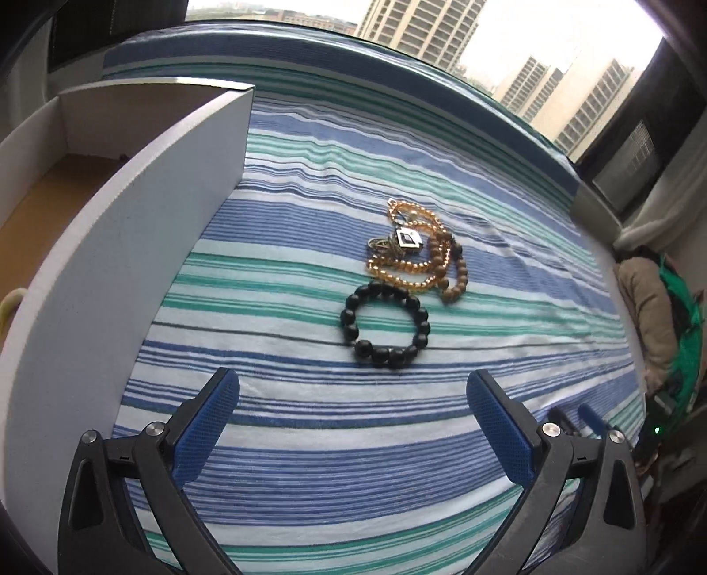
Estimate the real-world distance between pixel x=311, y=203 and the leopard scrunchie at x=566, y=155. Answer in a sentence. There isn't a leopard scrunchie in this view.
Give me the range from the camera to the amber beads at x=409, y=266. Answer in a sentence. I'd estimate 24.7 cm.
